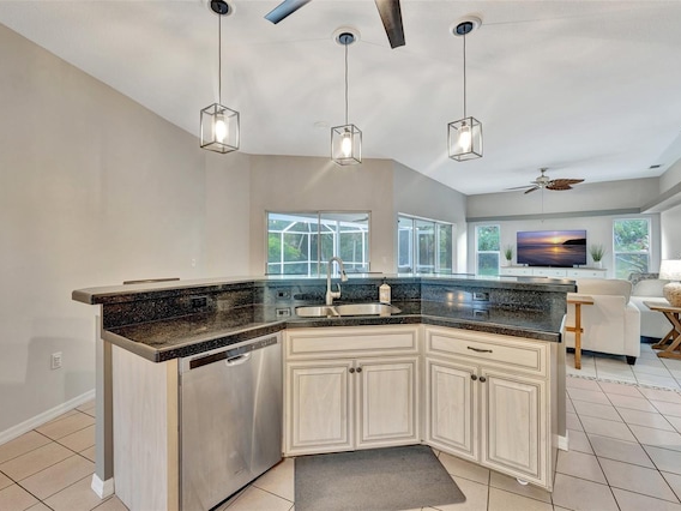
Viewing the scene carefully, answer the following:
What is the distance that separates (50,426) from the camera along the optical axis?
2.48 m

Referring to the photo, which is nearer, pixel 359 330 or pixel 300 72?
pixel 359 330

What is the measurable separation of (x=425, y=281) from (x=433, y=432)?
1070 mm

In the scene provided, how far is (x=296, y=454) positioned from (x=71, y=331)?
2169 mm

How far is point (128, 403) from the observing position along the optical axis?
1.61 m

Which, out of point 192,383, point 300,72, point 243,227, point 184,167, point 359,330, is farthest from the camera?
point 243,227

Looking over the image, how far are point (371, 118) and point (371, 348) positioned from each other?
272cm

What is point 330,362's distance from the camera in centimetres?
200

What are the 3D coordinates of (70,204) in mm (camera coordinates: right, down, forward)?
(-2210, -417, 2731)

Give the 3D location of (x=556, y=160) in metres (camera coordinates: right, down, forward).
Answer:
(3.41, -1.51, 5.45)

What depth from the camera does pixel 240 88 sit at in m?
3.08

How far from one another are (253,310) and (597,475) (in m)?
2.26

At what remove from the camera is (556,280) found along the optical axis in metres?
2.30

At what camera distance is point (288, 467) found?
199 cm

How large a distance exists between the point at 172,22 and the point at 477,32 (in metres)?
2.04

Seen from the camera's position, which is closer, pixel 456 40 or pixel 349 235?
pixel 456 40

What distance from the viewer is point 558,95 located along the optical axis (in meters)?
3.26

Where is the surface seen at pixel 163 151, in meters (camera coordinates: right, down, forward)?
(-1.99, -1.16, 3.77)

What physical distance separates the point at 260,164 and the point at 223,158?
0.58 m

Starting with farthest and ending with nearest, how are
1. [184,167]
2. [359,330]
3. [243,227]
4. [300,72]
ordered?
[243,227] → [184,167] → [300,72] → [359,330]

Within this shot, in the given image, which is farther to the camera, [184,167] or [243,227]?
[243,227]

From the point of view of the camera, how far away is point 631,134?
14.3 ft

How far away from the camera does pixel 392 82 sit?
3.01 m
